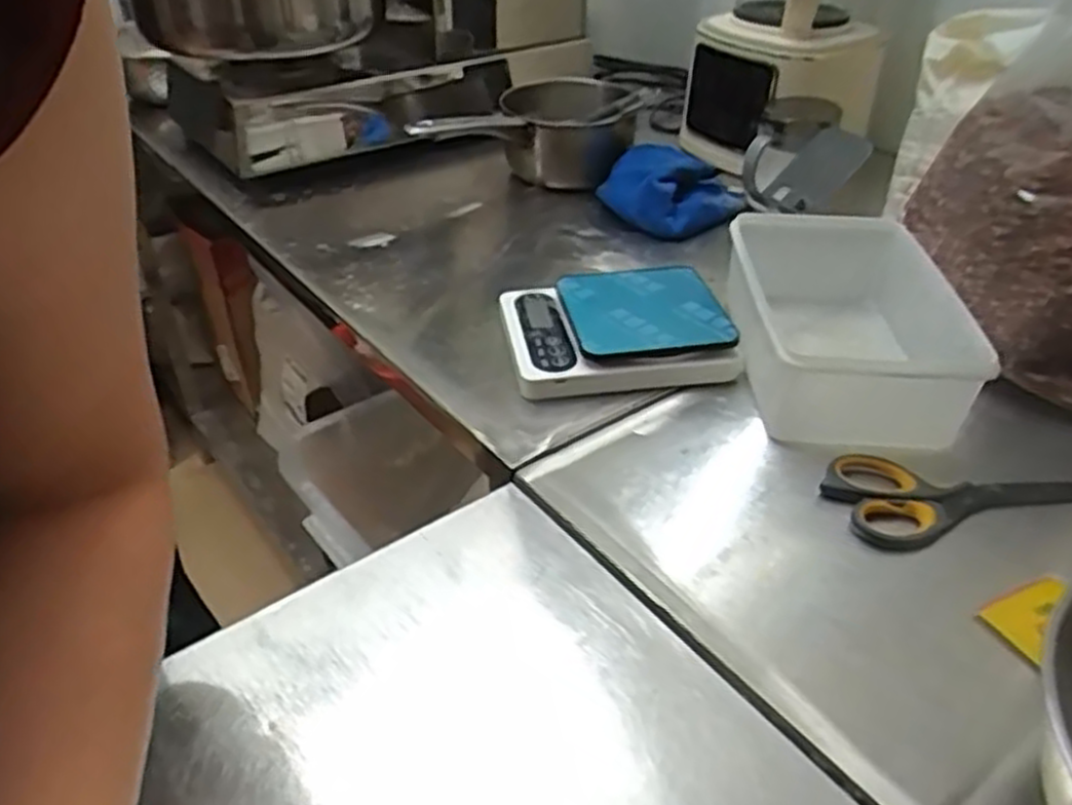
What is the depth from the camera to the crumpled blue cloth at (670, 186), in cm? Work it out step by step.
Opposite edges: (629, 148), (730, 220)
True size parallel to the image plane: about 13.3 cm
Size in pixels = sqrt((730 - 629)^2 + (220 - 148)^2) = 124 px
Focal length: about 810 px
Distance = focal length * true size / size in pixels = 810 * 13.3 / 124 = 86.9 cm
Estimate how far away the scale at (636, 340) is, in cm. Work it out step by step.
Opposite edges: (508, 341), (731, 322)
True size parallel to the image plane: about 18.1 cm
Size in pixels = sqrt((731 - 508)^2 + (341 - 322)^2) = 224 px
Distance = focal length * true size / size in pixels = 810 * 18.1 / 224 = 65.5 cm
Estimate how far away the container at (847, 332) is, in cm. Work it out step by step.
Opposite edges: (741, 354), (998, 356)
True size parallel to the image plane: about 19.6 cm
Size in pixels = sqrt((998 - 741)^2 + (356 - 354)^2) = 257 px
Distance = focal length * true size / size in pixels = 810 * 19.6 / 257 = 61.8 cm
